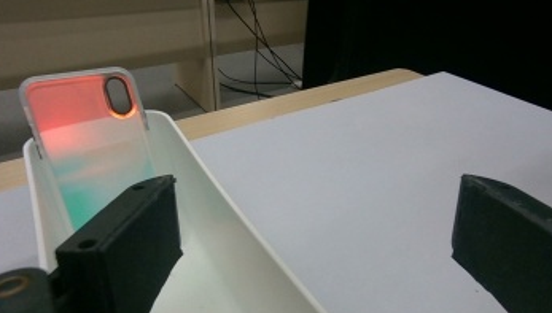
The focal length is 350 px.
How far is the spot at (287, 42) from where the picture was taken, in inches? approx. 74.1in
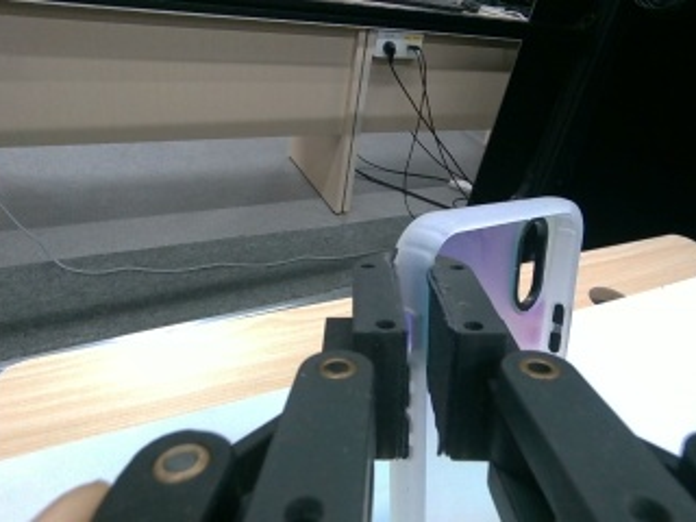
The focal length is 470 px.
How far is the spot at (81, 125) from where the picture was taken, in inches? approx. 52.7in
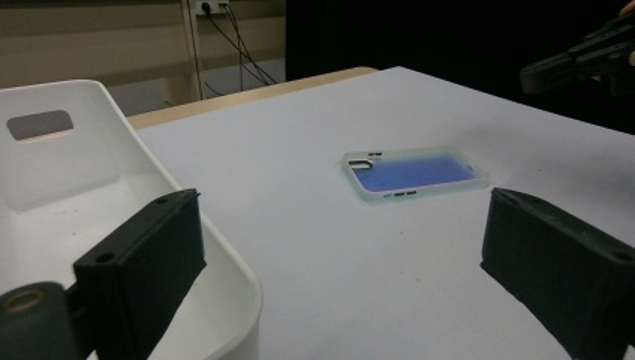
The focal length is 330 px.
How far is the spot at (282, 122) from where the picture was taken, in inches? approx. 17.4in
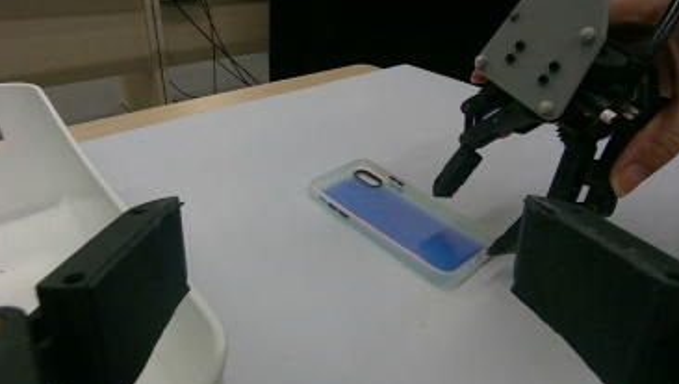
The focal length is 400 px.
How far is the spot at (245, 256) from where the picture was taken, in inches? approx. 10.9in
